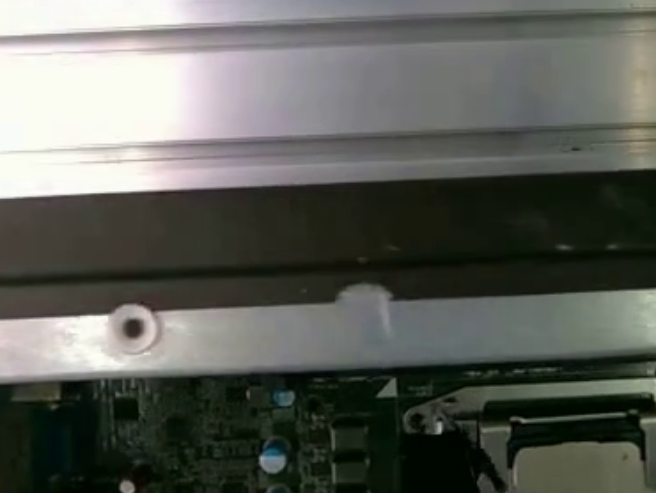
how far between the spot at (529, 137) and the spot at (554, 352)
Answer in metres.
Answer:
Estimated: 0.187 m.
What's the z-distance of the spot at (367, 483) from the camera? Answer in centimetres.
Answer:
Somewhere near 22.3 cm.
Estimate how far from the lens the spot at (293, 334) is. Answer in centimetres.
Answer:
That's 7.1 cm.
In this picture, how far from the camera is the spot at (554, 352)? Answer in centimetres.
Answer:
Its depth is about 7.0 cm.
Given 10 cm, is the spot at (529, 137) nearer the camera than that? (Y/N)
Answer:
N.
